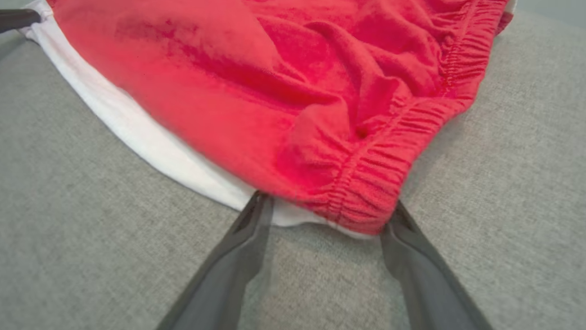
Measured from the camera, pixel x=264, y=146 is 0.12 metres away.
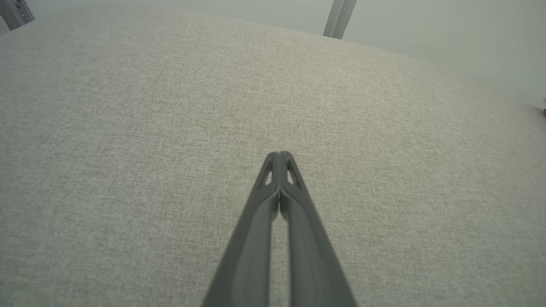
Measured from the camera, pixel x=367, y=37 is 0.66 metres away.
